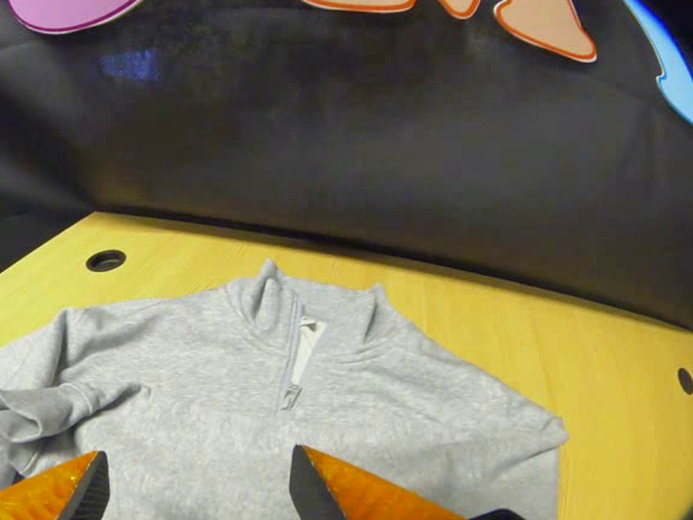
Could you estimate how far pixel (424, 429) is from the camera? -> 10.9 in.
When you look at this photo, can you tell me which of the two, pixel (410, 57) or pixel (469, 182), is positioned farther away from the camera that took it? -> Pixel (469, 182).
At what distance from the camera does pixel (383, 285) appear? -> 17.7 in.
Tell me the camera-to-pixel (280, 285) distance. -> 17.1 in.
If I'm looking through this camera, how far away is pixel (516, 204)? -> 17.7 in.
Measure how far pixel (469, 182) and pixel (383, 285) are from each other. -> 7.0 in.
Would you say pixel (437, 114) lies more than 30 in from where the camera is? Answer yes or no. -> No.
